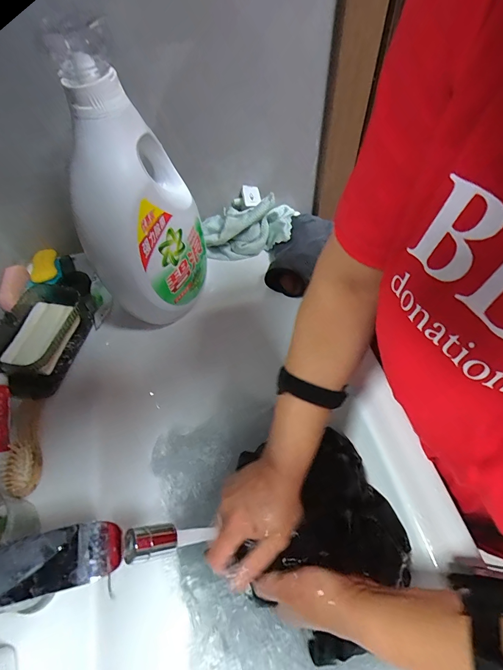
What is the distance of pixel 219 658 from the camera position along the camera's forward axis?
0.395 m

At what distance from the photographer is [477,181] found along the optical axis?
0.530 ft

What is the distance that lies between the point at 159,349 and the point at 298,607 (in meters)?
0.370

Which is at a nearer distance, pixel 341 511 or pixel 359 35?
pixel 341 511

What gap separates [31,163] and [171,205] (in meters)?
0.267

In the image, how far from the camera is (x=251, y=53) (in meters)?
0.575

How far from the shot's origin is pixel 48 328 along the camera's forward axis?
0.465 meters

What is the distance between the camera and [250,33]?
0.543 meters

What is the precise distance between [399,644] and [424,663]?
19 millimetres

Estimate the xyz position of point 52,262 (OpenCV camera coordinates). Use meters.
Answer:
(-0.345, -0.126, 0.584)

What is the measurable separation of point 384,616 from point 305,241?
1.558 ft

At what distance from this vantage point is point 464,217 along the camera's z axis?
0.172 metres

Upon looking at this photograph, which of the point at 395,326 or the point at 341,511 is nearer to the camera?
the point at 395,326

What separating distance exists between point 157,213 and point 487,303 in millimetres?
337

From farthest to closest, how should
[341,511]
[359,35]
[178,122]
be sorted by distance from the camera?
[178,122] > [359,35] > [341,511]

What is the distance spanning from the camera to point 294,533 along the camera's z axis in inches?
13.61

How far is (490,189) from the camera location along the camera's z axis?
159 mm

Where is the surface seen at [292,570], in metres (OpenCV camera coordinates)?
(0.040, 0.229, 0.327)

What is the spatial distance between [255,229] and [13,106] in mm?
345

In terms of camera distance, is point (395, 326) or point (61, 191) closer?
point (395, 326)

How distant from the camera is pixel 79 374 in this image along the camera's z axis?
0.490 metres

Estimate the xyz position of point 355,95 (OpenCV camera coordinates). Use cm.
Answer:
(15.3, -35.2, 49.5)

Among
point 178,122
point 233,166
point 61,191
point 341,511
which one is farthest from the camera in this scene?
point 233,166
